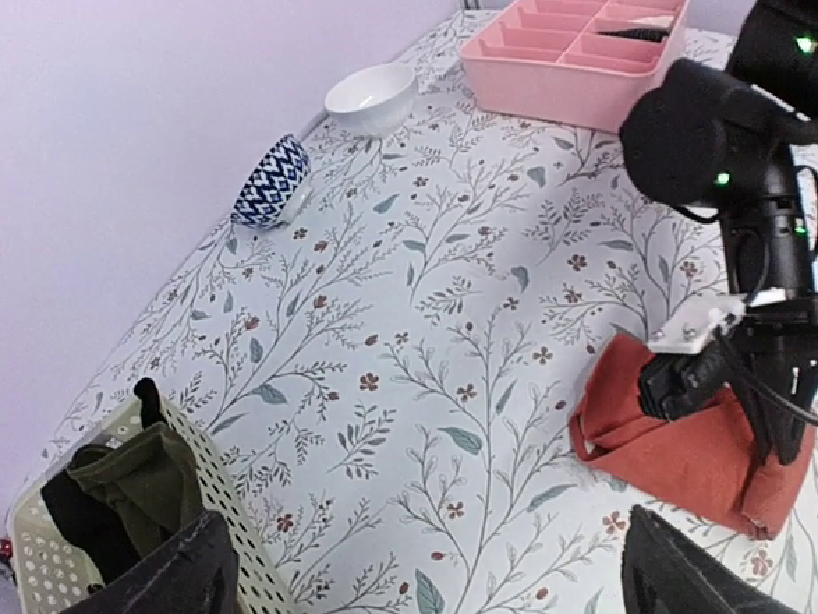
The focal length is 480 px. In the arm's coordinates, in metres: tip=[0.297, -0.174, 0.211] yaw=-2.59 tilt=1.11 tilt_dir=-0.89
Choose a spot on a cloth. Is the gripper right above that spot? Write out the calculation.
Cloth: at (696, 462)
Where the gripper would land: (514, 585)
Gap right in the image ≈ 0.122 m
Gap up in the image ≈ 0.057 m
Image right, in the arm's axes = (cos(yaw), sin(yaw)) = (cos(-2.59), sin(-2.59)) = (-0.852, -0.524)
Image up, in the arm's axes = (-sin(yaw), cos(yaw)) = (0.524, -0.852)
Move = gap right × image right + gap up × image up = 0.122 × (-0.852, -0.524) + 0.057 × (0.524, -0.852) = (-0.074, -0.112) m
Goal = tip + move = (0.297, -0.174) + (-0.074, -0.112) = (0.223, -0.286) m
Distance to move = √((-0.074)² + (-0.112)²) = 0.134 m
Lined up (within 0.02 m)? 0.134 ≥ 0.02, so no
